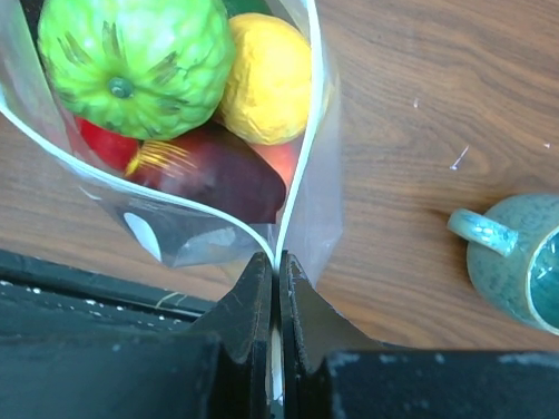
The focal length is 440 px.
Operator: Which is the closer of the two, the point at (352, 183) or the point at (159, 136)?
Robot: The point at (159, 136)
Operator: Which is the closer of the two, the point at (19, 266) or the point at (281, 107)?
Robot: The point at (281, 107)
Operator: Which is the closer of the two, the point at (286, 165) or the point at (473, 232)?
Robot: The point at (286, 165)
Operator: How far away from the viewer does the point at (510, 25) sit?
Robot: 35.8 cm
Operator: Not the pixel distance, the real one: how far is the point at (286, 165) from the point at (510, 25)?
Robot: 26.8 cm
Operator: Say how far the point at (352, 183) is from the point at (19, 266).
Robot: 27.2 cm
